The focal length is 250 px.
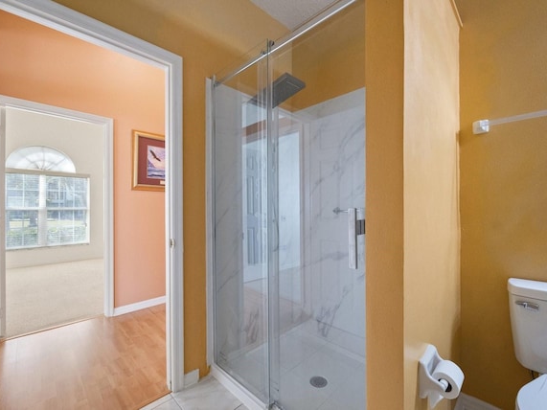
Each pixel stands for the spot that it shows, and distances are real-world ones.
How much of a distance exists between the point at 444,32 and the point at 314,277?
70.1 inches

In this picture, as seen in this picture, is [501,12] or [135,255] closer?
[501,12]

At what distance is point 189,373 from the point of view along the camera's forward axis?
5.34 ft

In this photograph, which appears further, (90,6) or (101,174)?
(101,174)

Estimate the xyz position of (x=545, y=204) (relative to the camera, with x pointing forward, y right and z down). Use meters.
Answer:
(1.12, 1.31, 0.00)

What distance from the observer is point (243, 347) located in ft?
5.64

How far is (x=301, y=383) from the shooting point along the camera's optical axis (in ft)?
5.17

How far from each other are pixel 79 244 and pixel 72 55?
14.8ft

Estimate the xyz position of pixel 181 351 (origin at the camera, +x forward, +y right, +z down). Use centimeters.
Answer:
(160, -57, 92)

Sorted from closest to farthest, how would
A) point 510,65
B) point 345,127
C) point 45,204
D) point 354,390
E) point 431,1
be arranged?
point 431,1, point 510,65, point 354,390, point 345,127, point 45,204

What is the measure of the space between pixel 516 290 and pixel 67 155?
23.0 ft

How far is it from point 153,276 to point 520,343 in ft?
10.5

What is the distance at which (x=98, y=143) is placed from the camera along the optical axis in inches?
226

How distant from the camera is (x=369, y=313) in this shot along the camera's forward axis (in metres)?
0.81

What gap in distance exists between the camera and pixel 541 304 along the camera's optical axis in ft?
3.42

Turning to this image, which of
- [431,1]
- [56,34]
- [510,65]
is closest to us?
[431,1]

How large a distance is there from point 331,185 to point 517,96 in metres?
1.15

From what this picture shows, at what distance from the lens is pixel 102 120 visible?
2.67m

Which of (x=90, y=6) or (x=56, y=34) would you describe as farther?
(x=56, y=34)

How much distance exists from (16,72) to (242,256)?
2.49m

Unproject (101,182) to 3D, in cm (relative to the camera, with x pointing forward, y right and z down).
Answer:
(584, -388, -51)

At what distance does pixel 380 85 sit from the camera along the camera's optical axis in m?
0.77

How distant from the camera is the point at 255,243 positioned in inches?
69.1
